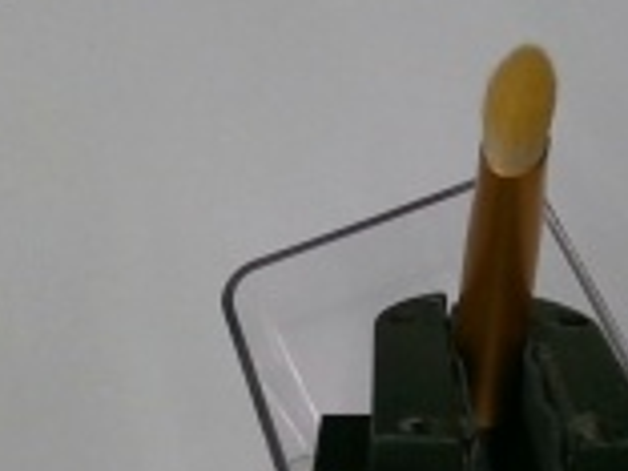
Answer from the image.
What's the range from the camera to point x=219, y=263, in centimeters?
approx. 28.5 cm
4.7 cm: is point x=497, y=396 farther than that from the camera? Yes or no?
yes
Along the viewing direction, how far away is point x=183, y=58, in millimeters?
approx. 332 mm
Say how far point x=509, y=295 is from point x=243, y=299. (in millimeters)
approx. 193 mm
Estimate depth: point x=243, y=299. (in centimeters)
approx. 27.6 cm
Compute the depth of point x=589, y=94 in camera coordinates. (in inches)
approx. 11.7 in
